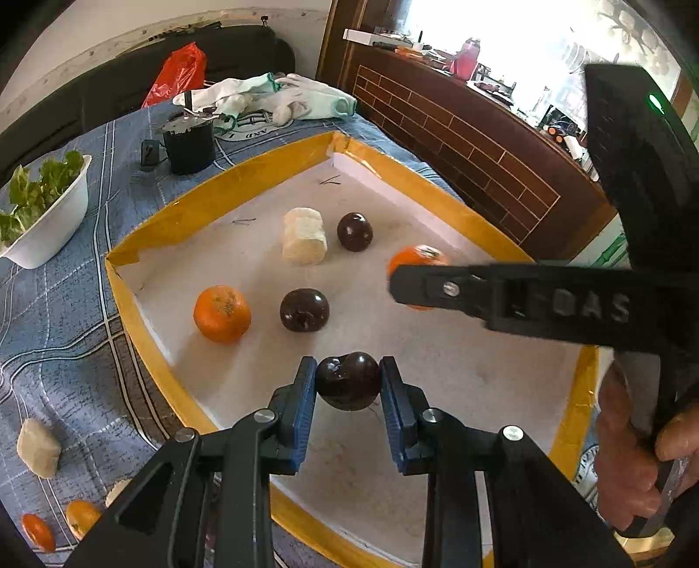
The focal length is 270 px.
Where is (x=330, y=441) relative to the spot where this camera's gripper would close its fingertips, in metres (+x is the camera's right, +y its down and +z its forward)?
(-0.010, 0.048, 0.004)

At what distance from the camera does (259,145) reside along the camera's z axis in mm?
275

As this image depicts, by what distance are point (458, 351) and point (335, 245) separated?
121 mm

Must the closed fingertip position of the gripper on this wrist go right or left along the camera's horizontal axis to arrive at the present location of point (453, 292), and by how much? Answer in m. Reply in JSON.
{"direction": "right", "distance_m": 0.042}

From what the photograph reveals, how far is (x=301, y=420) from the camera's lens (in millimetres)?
80

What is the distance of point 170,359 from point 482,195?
2.882 ft

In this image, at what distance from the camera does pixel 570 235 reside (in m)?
0.565

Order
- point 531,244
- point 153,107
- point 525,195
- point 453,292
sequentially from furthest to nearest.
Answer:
point 531,244, point 525,195, point 153,107, point 453,292

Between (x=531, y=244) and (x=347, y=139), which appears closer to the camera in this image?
(x=347, y=139)

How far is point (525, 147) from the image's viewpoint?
546 millimetres

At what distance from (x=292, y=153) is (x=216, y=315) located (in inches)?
6.26

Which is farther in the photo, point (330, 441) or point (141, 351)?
point (330, 441)

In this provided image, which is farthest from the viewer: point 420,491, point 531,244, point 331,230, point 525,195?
point 531,244

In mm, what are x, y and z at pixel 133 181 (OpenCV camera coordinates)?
(-235, -123, 203)

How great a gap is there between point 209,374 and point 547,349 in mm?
266

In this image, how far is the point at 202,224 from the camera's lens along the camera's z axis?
0.181 meters

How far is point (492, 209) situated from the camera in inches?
28.95

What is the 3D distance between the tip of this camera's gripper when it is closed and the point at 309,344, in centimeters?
4.0

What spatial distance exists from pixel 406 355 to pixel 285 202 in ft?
0.522

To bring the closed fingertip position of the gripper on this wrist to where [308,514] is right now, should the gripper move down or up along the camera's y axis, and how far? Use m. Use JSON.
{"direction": "down", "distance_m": 0.084}

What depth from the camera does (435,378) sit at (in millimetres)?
164

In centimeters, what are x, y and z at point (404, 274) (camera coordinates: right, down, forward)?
(2.6, -0.9, 12.4)

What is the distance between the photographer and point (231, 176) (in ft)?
0.586

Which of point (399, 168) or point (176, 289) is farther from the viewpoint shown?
point (399, 168)

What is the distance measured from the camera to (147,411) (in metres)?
0.119

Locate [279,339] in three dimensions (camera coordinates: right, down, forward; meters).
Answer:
(-0.042, 0.028, 0.160)

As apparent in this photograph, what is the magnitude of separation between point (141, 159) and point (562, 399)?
0.488 m
